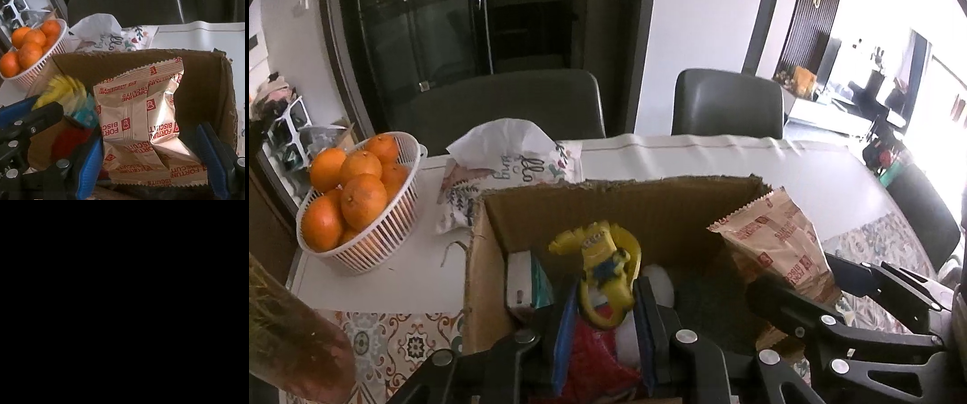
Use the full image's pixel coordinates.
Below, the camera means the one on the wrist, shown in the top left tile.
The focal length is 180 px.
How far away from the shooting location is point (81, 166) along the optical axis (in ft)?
0.268

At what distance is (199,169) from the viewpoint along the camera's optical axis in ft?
0.305

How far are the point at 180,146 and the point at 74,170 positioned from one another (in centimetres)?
5.5

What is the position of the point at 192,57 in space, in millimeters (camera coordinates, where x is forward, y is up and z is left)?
(173, 43, -70)

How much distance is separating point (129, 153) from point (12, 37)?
0.602 m

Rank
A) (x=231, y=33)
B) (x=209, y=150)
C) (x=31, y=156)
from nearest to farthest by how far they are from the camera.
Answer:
1. (x=209, y=150)
2. (x=31, y=156)
3. (x=231, y=33)

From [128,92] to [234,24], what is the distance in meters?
0.429

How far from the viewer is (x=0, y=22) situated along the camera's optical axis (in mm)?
1472

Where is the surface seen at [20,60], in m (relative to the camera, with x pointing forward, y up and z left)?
(0.411, 0.091, 0.263)

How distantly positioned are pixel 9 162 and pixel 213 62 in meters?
0.192

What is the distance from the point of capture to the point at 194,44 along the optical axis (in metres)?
0.387

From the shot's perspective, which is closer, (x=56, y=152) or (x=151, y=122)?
(x=151, y=122)

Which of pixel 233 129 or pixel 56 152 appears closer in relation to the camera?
pixel 233 129

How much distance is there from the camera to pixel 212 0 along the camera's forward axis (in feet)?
4.123

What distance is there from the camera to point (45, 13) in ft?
4.757

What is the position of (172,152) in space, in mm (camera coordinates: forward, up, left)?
(91, -28, -25)

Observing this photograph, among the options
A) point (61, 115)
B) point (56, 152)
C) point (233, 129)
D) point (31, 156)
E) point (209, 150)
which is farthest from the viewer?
point (56, 152)

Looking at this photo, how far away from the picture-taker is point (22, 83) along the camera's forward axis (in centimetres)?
45.3

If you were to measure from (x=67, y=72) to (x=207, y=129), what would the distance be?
22.4 cm

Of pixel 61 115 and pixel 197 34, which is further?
pixel 197 34

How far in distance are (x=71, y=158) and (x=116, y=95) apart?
0.050m

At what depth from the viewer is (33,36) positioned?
440mm

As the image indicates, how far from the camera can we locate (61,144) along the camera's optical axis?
0.849 ft
